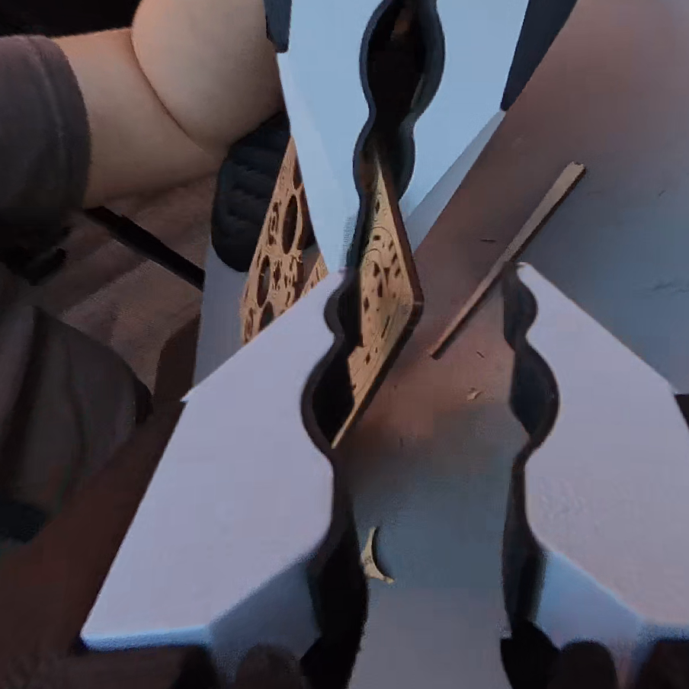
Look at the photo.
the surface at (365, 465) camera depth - 259 millimeters
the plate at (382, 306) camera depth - 156 millimeters
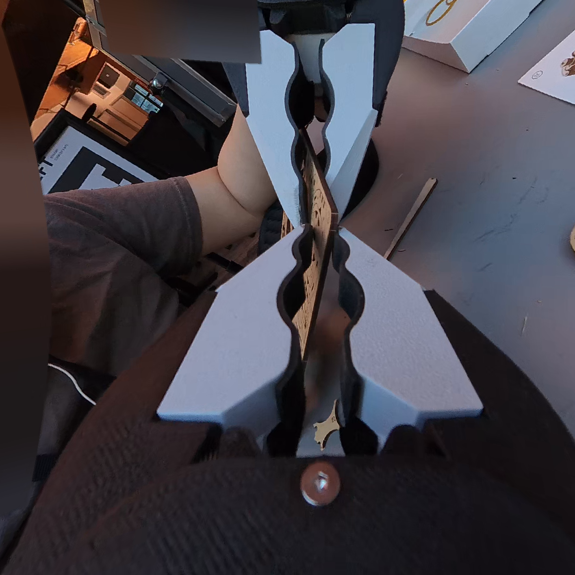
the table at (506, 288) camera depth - 155 millimeters
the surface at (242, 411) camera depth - 69 millimeters
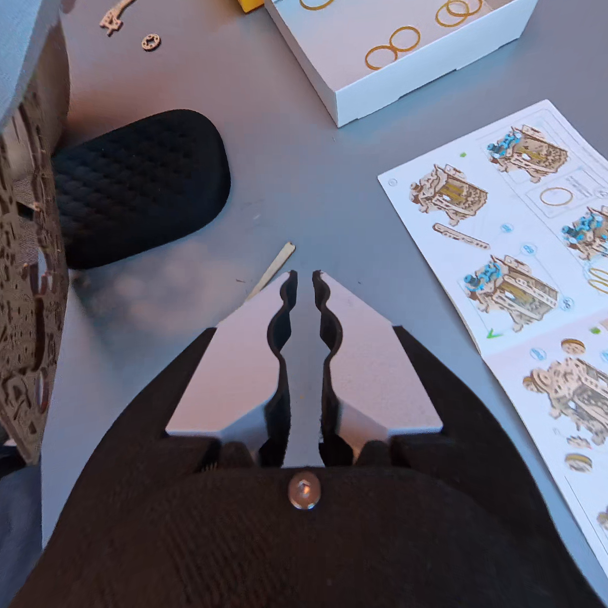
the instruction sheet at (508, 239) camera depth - 187 millimeters
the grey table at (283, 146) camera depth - 245 millimeters
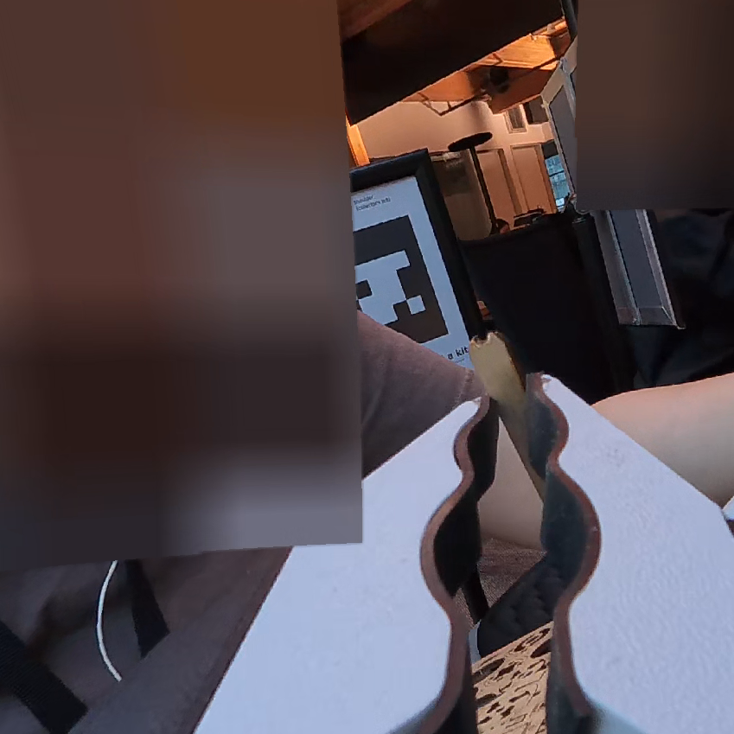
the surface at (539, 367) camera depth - 1176 millimeters
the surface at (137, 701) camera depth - 75 millimeters
